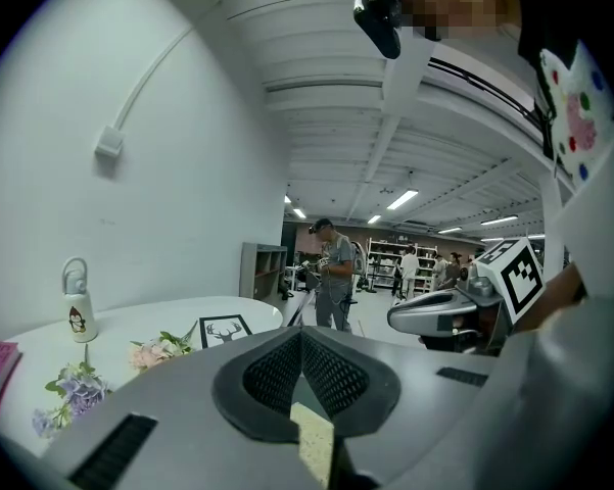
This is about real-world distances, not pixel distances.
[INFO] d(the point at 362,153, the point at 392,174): 0.83m
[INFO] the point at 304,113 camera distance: 1.50m
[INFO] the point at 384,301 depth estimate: 3.83m
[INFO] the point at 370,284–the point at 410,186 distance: 3.42m
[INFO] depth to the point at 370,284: 5.00m
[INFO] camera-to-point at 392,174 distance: 2.50m
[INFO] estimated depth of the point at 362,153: 2.12m
